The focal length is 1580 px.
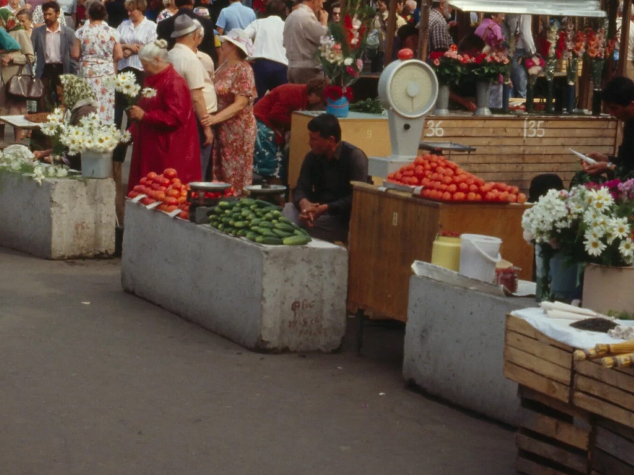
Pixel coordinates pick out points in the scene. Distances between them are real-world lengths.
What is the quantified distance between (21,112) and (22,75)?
2.21ft

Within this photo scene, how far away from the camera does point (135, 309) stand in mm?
10804

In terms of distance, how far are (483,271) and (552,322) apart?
130 centimetres

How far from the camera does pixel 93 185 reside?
1269cm

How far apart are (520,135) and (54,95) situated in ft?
24.1

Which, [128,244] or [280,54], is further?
[280,54]

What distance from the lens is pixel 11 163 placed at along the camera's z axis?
13.3 meters

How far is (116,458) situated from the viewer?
24.1 feet

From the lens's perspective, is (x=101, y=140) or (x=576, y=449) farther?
(x=101, y=140)

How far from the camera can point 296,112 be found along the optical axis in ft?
50.6

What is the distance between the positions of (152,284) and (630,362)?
16.8 ft

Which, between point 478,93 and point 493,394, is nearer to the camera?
point 493,394

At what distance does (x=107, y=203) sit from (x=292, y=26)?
4832 mm

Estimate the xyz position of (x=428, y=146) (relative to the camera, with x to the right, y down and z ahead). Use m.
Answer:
(0.78, -0.64, 11.03)

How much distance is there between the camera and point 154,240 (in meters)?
10.9

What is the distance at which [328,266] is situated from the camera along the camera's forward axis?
959 cm

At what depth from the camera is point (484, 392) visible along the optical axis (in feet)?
27.3

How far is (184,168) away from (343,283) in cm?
274

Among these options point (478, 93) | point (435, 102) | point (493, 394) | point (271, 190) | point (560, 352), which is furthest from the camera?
point (478, 93)

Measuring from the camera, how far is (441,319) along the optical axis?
8.61 meters

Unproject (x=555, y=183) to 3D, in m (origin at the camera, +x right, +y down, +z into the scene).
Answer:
(1.51, -0.35, 10.05)

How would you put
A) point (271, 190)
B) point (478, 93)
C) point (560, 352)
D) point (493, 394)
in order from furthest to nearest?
1. point (478, 93)
2. point (271, 190)
3. point (493, 394)
4. point (560, 352)

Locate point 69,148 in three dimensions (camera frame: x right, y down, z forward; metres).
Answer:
(-2.01, -0.72, 12.74)
